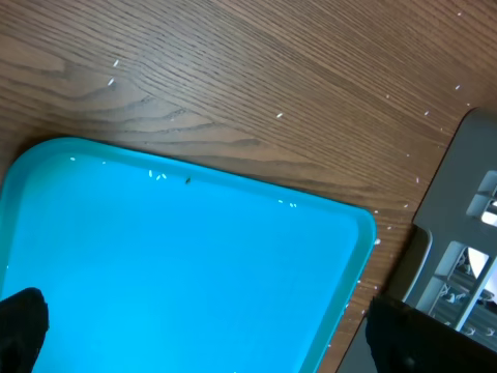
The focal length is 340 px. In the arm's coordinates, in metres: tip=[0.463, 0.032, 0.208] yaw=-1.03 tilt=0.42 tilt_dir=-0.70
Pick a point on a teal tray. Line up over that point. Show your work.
Teal tray: at (194, 263)
Spot straight below the gripper: (109, 155)
Offset right in the picture: about 0.074 m
Offset up in the picture: about -0.120 m
Picture right, in the arm's axes = (cos(yaw), sin(yaw)) = (cos(-1.03), sin(-1.03)) = (0.515, -0.857)
Picture up, in the arm's axes = (-sin(yaw), cos(yaw)) = (0.857, 0.515)
Move = offset right * picture right + offset up * picture up = 0.074 * (0.515, -0.857) + (-0.120) * (0.857, 0.515) = (-0.065, -0.125) m
Goal = tip + move = (0.463, 0.032) + (-0.065, -0.125) = (0.398, -0.093) m
Length of the move = sqrt((-0.065)^2 + (-0.125)^2) = 0.141 m
Lined up already (within 0.02 m)? 0.141 >= 0.02, so no
